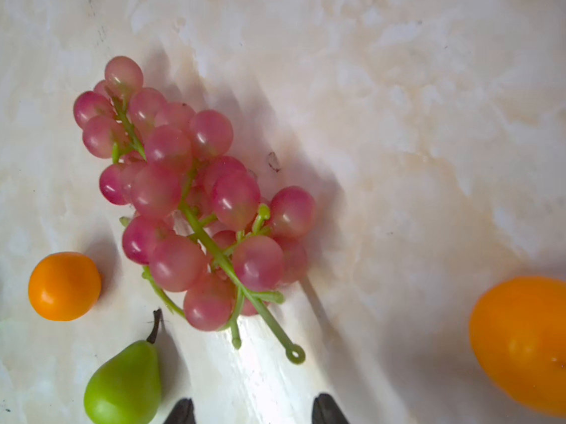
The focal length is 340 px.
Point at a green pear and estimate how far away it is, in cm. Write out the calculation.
Pixel: (124, 390)
Edge pixels: (116, 355), (161, 398)
Size in pixels = sqrt((161 - 116)^2 + (398 - 355)^2) = 62 px
Real size: about 2.7 cm
Depth = focal length * real size / size in pixels = 340 * 2.7 / 62 = 14.8 cm
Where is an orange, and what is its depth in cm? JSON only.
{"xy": [550, 342], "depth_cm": 7.9}
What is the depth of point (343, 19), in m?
0.14
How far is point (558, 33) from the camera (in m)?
0.11
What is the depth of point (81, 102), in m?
0.16
